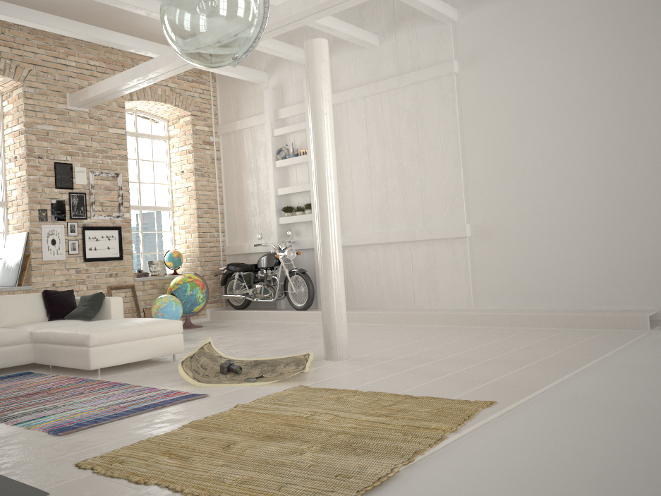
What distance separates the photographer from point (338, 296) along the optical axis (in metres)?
6.07

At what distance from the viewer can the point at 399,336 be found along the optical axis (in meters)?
7.68

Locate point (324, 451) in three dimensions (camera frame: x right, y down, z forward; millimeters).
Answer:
(-33, 1020, 3202)

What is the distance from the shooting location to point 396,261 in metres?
9.47

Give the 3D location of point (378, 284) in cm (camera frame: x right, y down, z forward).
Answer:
(70, 55, 966)

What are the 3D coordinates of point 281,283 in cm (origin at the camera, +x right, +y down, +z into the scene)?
(-83, 59, 1062)

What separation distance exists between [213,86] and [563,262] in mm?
6786

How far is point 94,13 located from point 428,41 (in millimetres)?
4854

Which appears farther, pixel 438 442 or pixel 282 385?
pixel 282 385

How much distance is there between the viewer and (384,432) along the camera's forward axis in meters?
3.51

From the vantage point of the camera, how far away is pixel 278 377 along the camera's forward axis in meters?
5.19

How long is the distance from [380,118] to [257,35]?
6819 mm

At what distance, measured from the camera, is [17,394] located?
4.95 metres

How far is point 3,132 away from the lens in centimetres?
876

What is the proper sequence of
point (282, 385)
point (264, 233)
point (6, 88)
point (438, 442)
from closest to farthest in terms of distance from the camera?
point (438, 442) → point (282, 385) → point (6, 88) → point (264, 233)

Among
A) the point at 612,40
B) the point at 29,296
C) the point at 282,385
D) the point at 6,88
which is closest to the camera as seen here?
the point at 282,385

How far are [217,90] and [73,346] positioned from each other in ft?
22.8

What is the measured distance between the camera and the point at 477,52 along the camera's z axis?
871cm

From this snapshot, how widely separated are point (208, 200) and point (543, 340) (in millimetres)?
6458

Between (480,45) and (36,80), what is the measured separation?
621 cm

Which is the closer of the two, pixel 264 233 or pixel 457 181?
pixel 457 181

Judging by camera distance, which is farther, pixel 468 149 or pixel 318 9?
pixel 468 149

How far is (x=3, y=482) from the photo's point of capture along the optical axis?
110 inches
